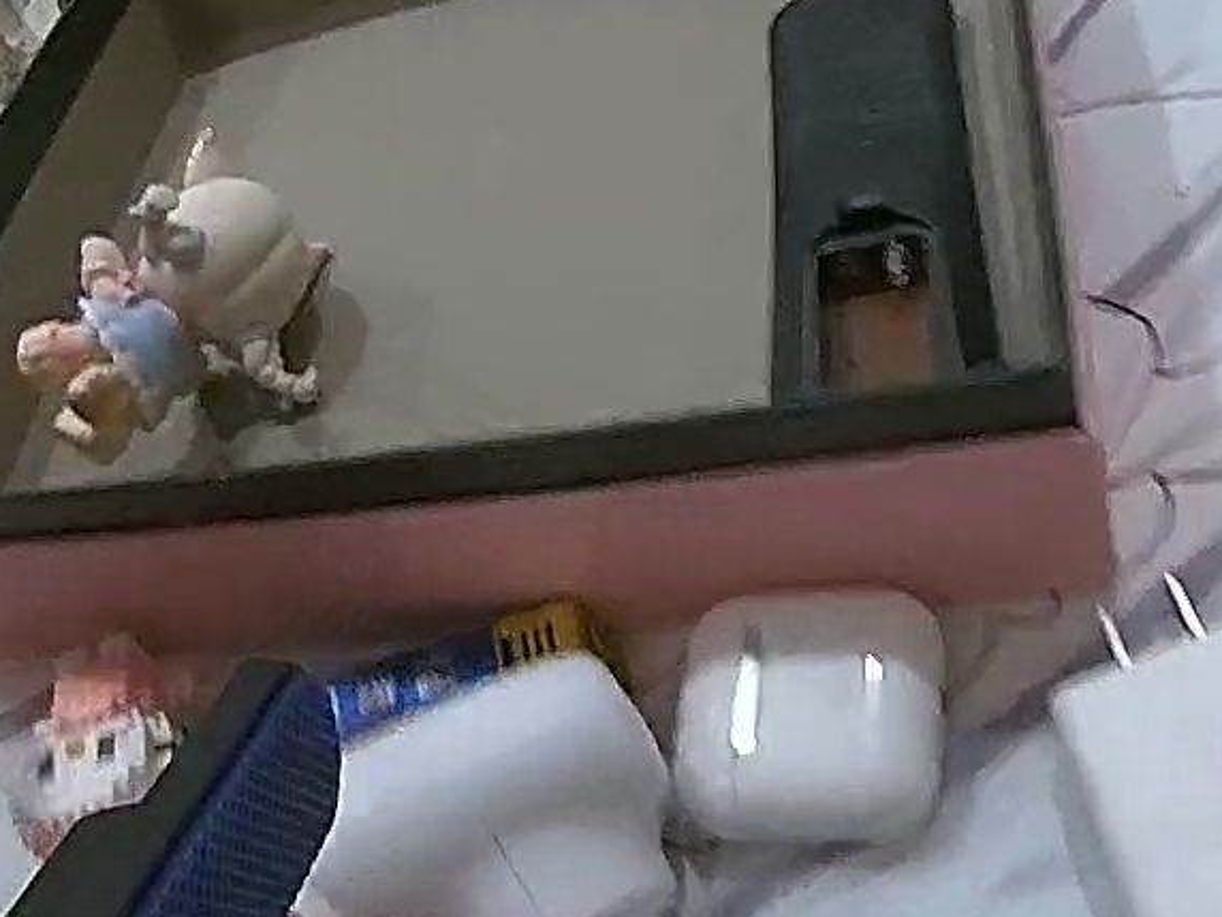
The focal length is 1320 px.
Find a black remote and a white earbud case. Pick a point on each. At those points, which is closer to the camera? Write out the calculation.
Black remote: pixel (881, 195), depth ≈ 26.3 cm
White earbud case: pixel (810, 719), depth ≈ 19.9 cm
Compare the depths: 19.9 < 26.3
Answer: white earbud case
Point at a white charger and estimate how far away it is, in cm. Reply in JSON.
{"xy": [1178, 802], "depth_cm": 17.2}
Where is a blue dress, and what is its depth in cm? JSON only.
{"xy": [186, 302], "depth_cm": 27.7}
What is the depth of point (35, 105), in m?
0.339
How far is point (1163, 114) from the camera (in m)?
0.281
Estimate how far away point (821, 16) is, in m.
0.312
